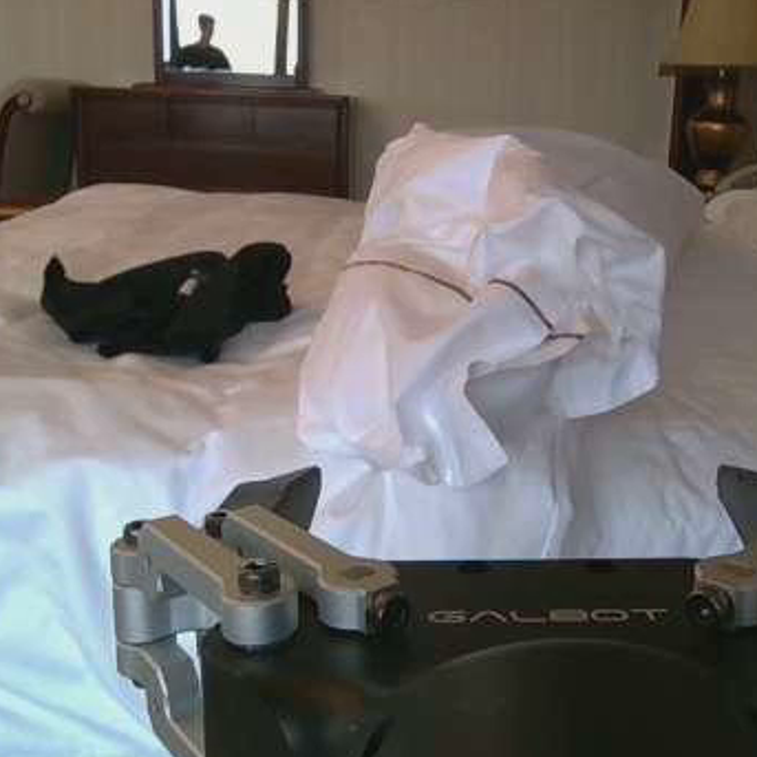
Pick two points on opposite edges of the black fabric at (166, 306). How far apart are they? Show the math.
Real size ≈ 27.0 cm
Endpoints: (50, 314), (287, 298)
Apparent size = √((287 − 50)² + (314 − 298)²) = 238 px
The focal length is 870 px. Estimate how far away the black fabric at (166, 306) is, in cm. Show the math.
Depth = focal length × real size ÷ apparent size = 870 × 27.0 ÷ 238 = 98.7 cm
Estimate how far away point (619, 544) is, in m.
0.75
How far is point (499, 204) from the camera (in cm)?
76.3
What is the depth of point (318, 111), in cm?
374.5
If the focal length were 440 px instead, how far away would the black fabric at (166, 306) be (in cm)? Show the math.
Depth = focal length × real size ÷ apparent size = 440 × 27.0 ÷ 238 = 49.9 cm
